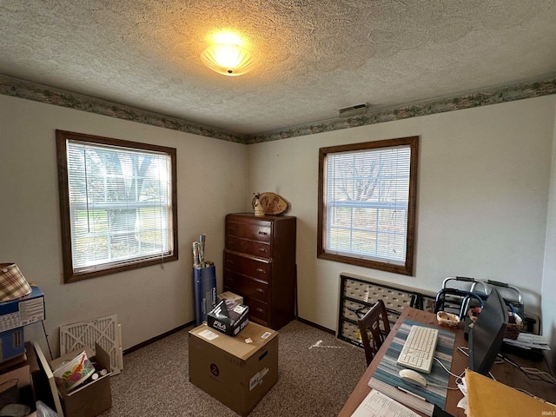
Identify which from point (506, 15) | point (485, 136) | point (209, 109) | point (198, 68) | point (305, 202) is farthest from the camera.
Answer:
point (305, 202)

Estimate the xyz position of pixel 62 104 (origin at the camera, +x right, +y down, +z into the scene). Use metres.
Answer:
(-1.80, -0.87, 2.07)

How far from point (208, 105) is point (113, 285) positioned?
6.52 feet

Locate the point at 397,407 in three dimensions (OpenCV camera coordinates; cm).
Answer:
(49, 81, 101)

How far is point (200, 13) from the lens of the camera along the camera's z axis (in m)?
1.14

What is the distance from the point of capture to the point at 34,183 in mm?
1958

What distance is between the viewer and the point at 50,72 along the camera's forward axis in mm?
1749

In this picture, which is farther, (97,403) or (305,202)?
(305,202)

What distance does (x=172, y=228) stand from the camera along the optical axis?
9.36 ft

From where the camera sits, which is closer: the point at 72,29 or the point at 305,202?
the point at 72,29

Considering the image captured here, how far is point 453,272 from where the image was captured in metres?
2.19

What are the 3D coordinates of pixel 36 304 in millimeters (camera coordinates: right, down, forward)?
(-1645, 655, 1682)

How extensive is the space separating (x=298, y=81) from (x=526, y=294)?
2388mm

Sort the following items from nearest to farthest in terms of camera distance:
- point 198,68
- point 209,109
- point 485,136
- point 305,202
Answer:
point 198,68 → point 485,136 → point 209,109 → point 305,202

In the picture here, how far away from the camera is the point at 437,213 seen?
2250 millimetres

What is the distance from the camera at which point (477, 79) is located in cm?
181

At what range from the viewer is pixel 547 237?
5.83 feet

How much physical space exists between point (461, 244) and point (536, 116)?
109 cm

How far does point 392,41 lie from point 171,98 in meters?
1.82

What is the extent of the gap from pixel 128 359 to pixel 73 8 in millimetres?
2798

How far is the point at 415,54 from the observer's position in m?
1.49

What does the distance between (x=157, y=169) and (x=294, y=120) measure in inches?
65.4
